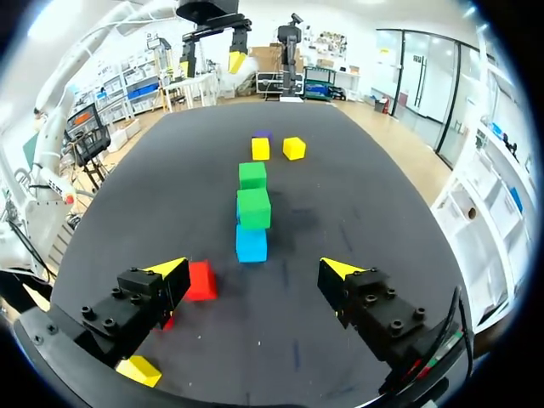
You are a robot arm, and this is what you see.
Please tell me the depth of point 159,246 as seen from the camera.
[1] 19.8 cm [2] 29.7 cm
[1] 19.8 cm
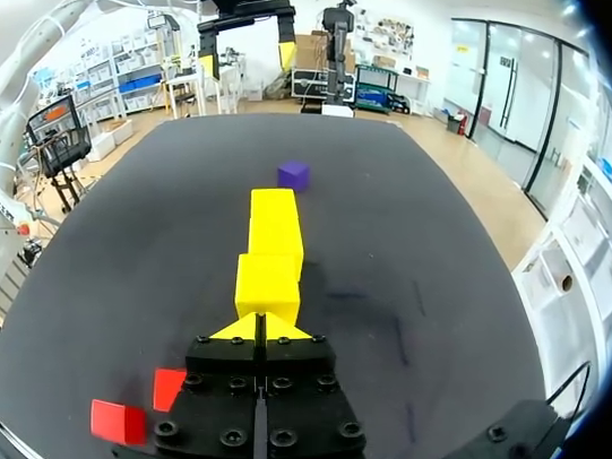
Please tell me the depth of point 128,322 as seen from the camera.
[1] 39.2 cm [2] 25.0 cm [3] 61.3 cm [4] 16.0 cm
[4] 16.0 cm
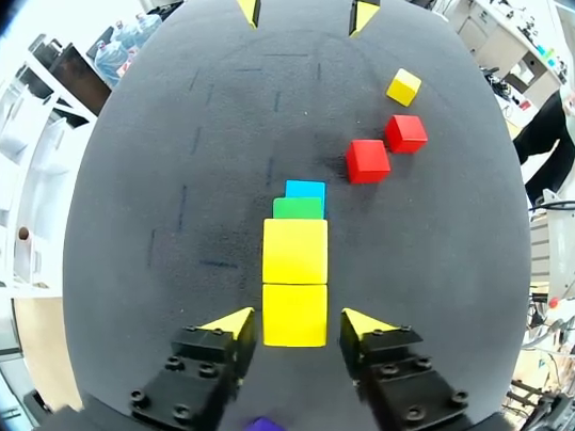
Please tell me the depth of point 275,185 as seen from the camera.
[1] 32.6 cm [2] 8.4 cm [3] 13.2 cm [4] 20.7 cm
[4] 20.7 cm
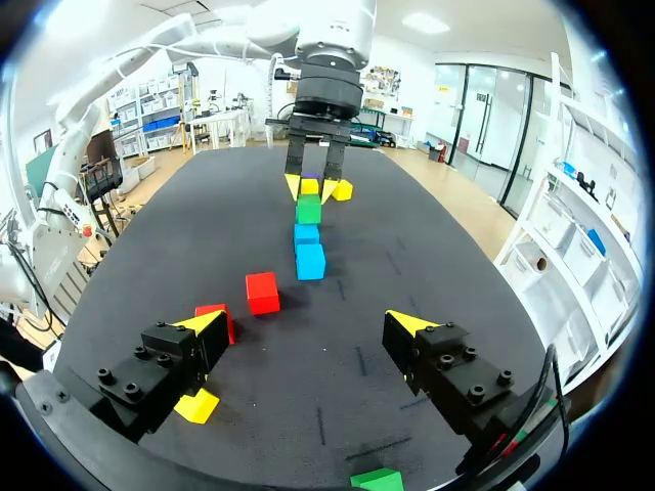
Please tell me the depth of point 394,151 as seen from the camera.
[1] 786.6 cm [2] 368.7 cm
[2] 368.7 cm
